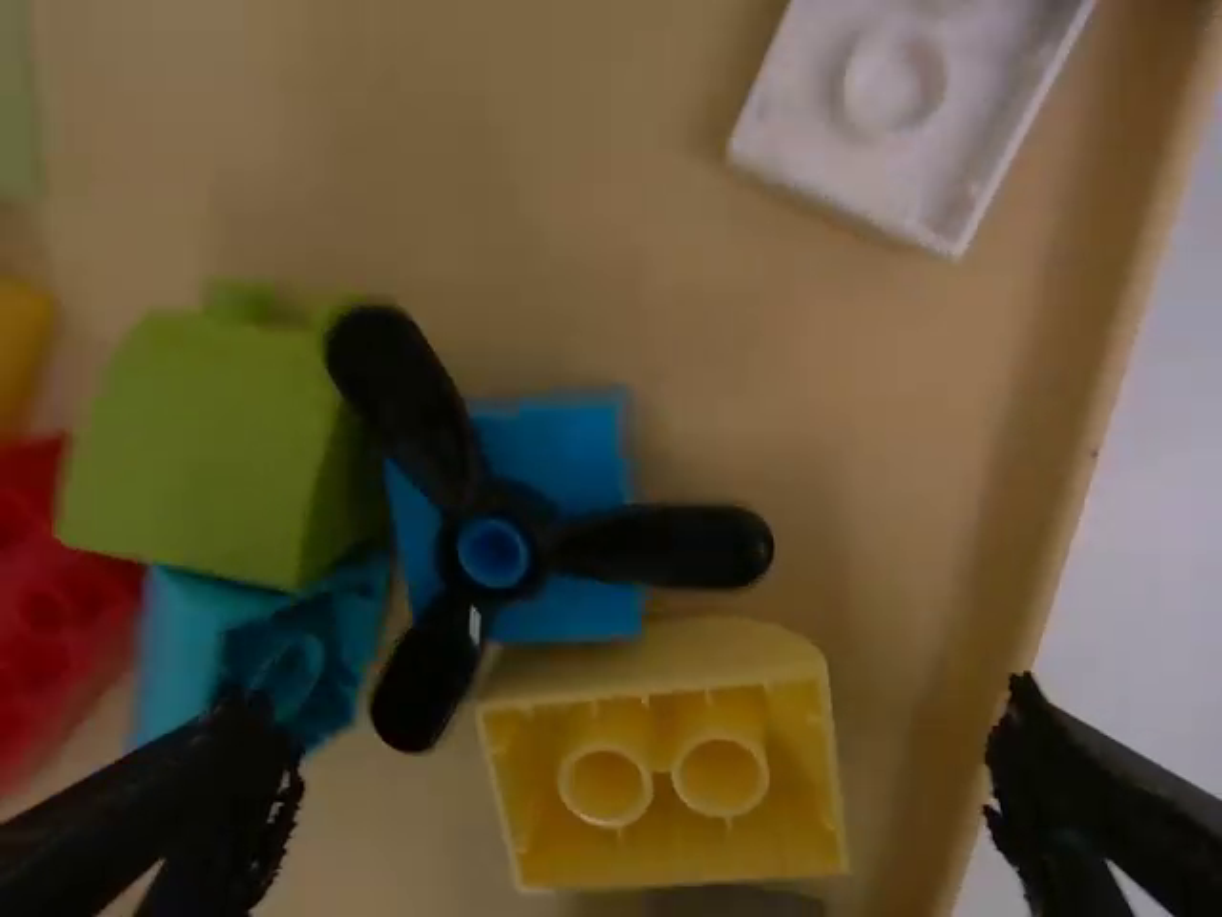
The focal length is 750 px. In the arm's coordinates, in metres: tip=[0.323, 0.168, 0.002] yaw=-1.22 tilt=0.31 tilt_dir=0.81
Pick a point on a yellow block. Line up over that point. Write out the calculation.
Yellow block: at (665, 757)
Going straight down, the gripper lands at: (638, 709)
Error right in the image: about 0.003 m
Error up in the image: about -0.006 m
Image right, in the arm's axes = (cos(yaw), sin(yaw)) = (cos(-1.22), sin(-1.22)) = (0.344, -0.939)
Image up, in the arm's axes = (-sin(yaw), cos(yaw)) = (0.939, 0.344)
Move = error right * image right + error up * image up = 0.003 * (0.344, -0.939) + (-0.006) * (0.939, 0.344) = (-0.005, -0.005) m
New position = tip + move = (0.323, 0.168) + (-0.005, -0.005) = (0.318, 0.163) m
Distance to move = sqrt((-0.005)^2 + (-0.005)^2) = 0.007 m
Lined up before moving (within 0.02 m)? 0.007 < 0.02, so yes
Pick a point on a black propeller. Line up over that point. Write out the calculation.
Black propeller: at (501, 551)
Going straight down, the gripper lands at: (638, 709)
Error right in the image: about -0.017 m
Error up in the image: about 0.023 m
Image right, in the arm's axes = (cos(yaw), sin(yaw)) = (cos(-1.22), sin(-1.22)) = (0.344, -0.939)
Image up, in the arm's axes = (-sin(yaw), cos(yaw)) = (0.939, 0.344)
Move = error right * image right + error up * image up = -0.017 * (0.344, -0.939) + 0.023 * (0.939, 0.344) = (0.016, 0.024) m
New position = tip + move = (0.323, 0.168) + (0.016, 0.024) = (0.339, 0.192) m
Distance to move = sqrt(0.016^2 + 0.024^2) = 0.029 m
Lined up before moving (within 0.02 m)? 0.029 >= 0.02, so no
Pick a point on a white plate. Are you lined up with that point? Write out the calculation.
White plate: at (898, 106)
Going straight down, the gripper lands at: (638, 709)
Error right in the image: about 0.031 m
Error up in the image: about 0.078 m
Image right, in the arm's axes = (cos(yaw), sin(yaw)) = (cos(-1.22), sin(-1.22)) = (0.344, -0.939)
Image up, in the arm's axes = (-sin(yaw), cos(yaw)) = (0.939, 0.344)
Move = error right * image right + error up * image up = 0.031 * (0.344, -0.939) + 0.078 * (0.939, 0.344) = (0.084, -0.002) m
New position = tip + move = (0.323, 0.168) + (0.084, -0.002) = (0.407, 0.166) m
Distance to move = sqrt(0.084^2 + (-0.002)^2) = 0.084 m
Lined up (within 0.02 m)? 0.084 >= 0.02, so no
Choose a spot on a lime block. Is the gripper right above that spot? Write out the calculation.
Lime block: at (220, 436)
Going straight down, the gripper lands at: (638, 709)
Error right in the image: about -0.051 m
Error up in the image: about 0.038 m
Image right, in the arm's axes = (cos(yaw), sin(yaw)) = (cos(-1.22), sin(-1.22)) = (0.344, -0.939)
Image up, in the arm's axes = (-sin(yaw), cos(yaw)) = (0.939, 0.344)
Move = error right * image right + error up * image up = -0.051 * (0.344, -0.939) + 0.038 * (0.939, 0.344) = (0.018, 0.061) m
New position = tip + move = (0.323, 0.168) + (0.018, 0.061) = (0.341, 0.229) m
Distance to move = sqrt(0.018^2 + 0.061^2) = 0.064 m
Lined up (within 0.02 m)? 0.064 >= 0.02, so no
